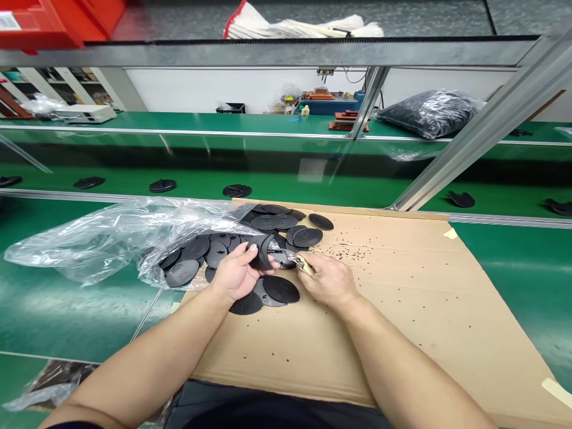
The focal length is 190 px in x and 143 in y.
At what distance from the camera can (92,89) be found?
2.049 m

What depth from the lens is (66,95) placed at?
196.3 cm

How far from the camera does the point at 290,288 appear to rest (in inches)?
13.58

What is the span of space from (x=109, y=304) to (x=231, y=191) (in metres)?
0.421

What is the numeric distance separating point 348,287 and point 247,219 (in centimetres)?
26.7

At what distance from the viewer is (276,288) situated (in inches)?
13.37

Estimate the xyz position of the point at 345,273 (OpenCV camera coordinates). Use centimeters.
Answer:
(9.0, 11.9, 29.5)

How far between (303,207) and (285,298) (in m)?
0.287

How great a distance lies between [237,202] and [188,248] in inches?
7.51

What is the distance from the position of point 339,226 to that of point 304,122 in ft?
4.561

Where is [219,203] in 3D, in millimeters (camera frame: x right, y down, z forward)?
(-165, -35, 447)

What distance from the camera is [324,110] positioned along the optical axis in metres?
1.278

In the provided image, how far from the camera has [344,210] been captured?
1.647ft

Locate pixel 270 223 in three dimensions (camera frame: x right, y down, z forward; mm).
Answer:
(-40, 28, 441)

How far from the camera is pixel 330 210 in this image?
1.647 ft

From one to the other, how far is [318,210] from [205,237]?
29.6 cm

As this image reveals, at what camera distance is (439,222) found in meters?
0.492

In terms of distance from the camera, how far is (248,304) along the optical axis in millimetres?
320
